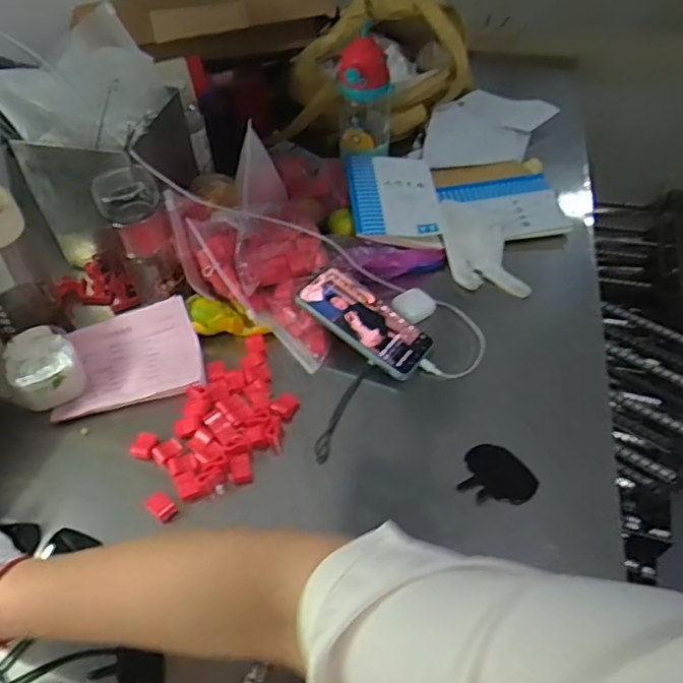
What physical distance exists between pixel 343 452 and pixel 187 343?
1.711 feet

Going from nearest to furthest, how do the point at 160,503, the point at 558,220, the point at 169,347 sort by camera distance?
1. the point at 160,503
2. the point at 169,347
3. the point at 558,220

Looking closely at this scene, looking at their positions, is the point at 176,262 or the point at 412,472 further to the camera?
the point at 412,472

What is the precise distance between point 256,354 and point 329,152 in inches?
16.95

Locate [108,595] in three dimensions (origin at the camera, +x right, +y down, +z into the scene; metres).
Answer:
(-0.148, 0.161, 0.392)

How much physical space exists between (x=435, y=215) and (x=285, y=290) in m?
0.24

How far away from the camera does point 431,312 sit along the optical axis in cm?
75.3

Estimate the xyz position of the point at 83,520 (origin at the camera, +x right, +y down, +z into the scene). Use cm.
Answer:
(-25.5, 17.8, 61.1)

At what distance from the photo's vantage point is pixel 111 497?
2.044 feet

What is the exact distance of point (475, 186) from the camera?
90.8 centimetres

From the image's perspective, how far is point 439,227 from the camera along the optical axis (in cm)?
82.5

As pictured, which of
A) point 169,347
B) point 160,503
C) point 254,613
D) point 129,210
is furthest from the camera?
point 169,347

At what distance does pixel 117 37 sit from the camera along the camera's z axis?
719 mm

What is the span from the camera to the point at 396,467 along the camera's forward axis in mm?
1119

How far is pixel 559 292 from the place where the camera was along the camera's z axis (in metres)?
0.83

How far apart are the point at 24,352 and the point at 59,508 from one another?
0.611 ft

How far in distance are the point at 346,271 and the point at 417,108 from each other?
1.080ft

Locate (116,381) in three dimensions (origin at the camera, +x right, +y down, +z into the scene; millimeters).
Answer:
(-262, 47, 718)

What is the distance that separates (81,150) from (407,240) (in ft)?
1.33

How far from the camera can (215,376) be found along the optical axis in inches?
28.06

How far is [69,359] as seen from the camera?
69.2cm

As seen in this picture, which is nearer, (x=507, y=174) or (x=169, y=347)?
(x=169, y=347)

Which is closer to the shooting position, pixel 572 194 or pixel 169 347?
pixel 169 347
